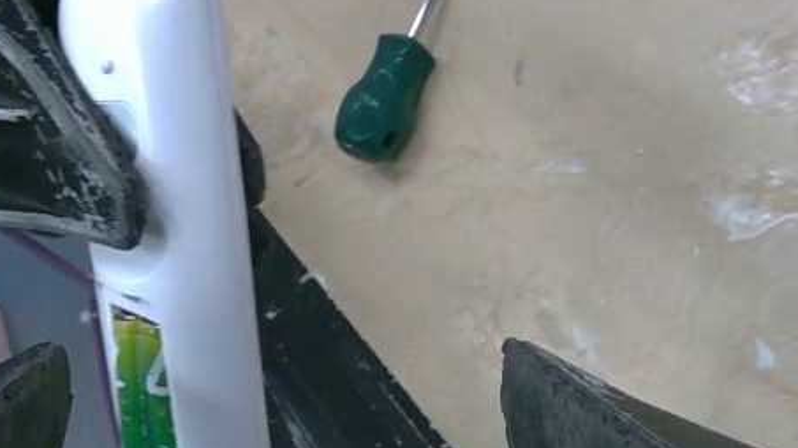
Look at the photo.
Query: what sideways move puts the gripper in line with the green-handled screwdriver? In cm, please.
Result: 4.2 cm right
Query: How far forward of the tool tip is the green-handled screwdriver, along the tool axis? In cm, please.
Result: 19.7 cm
